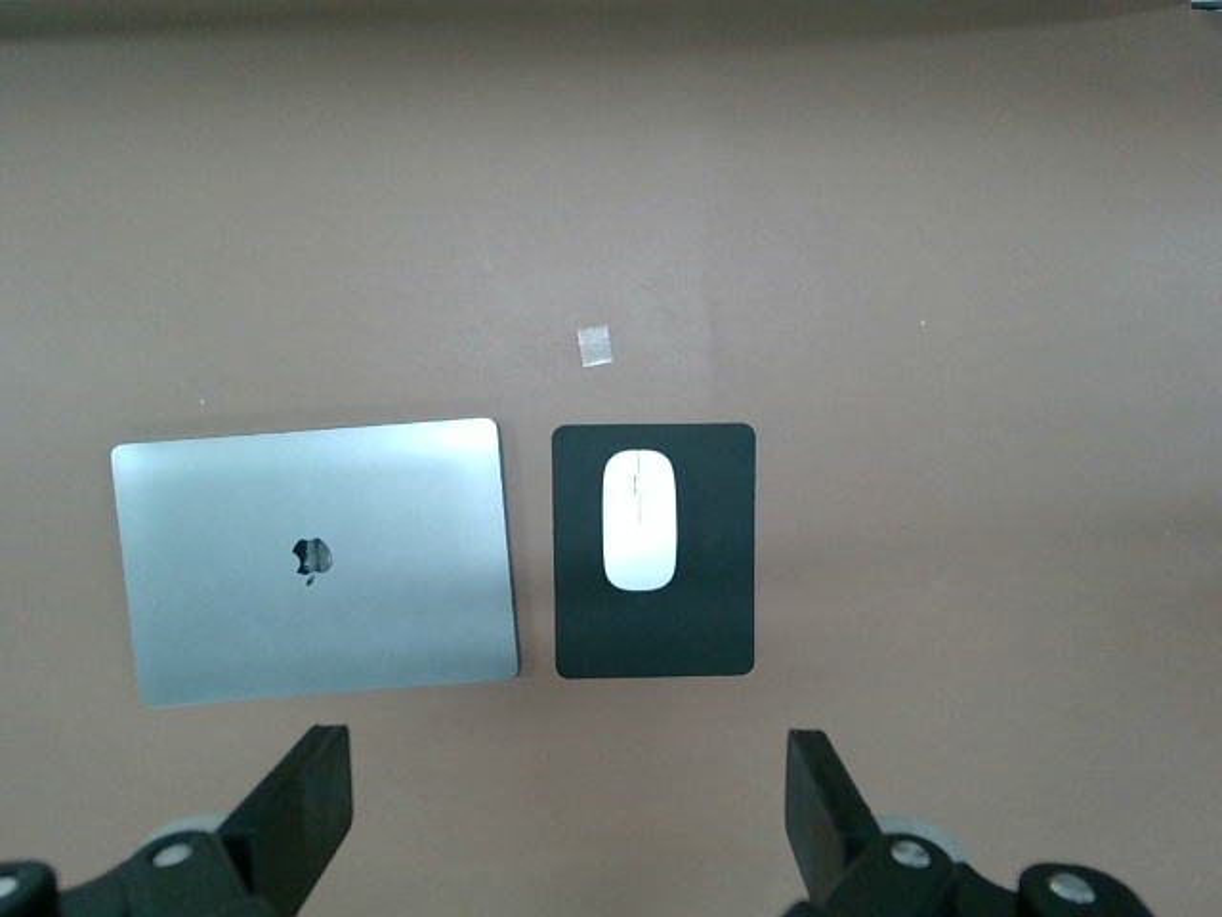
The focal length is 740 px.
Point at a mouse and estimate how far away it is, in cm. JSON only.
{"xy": [638, 476], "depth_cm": 59.8}
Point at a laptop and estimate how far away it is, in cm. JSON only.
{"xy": [312, 562], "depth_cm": 58.6}
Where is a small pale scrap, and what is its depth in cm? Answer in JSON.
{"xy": [592, 339], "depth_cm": 59.0}
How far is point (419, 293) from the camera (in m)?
0.584
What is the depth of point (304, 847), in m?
0.129
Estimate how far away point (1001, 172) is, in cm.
59.0
